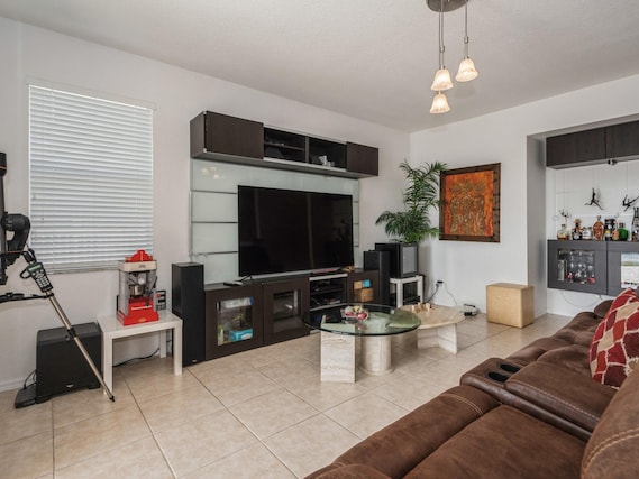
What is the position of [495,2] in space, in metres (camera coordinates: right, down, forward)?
(1.18, -1.60, 2.42)

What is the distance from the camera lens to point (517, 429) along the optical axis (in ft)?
3.93

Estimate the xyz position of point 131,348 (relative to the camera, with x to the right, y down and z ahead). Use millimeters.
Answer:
(-1668, 966, 3045)

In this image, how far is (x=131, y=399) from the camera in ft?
7.77

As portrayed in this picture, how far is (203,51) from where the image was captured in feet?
9.76

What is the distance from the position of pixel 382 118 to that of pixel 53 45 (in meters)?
3.69

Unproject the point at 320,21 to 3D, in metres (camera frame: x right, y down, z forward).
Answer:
(0.00, -1.60, 2.58)

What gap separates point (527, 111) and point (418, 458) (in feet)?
15.0

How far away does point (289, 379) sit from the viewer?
2715 millimetres

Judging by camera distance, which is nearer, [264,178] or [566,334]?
[566,334]

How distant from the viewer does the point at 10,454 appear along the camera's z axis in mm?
1781

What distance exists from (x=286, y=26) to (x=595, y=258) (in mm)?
4125

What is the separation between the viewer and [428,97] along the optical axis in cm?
411

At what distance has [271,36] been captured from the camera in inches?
109

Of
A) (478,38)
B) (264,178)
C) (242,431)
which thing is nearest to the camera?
(242,431)

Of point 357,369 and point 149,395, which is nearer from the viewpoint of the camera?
point 149,395

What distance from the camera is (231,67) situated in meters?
3.29

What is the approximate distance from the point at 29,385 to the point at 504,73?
193 inches

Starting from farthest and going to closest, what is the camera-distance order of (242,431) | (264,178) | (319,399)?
1. (264,178)
2. (319,399)
3. (242,431)

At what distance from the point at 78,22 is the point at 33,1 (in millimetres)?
280

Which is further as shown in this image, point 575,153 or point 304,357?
point 575,153

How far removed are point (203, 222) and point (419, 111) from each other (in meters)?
3.10

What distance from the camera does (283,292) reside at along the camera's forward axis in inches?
141
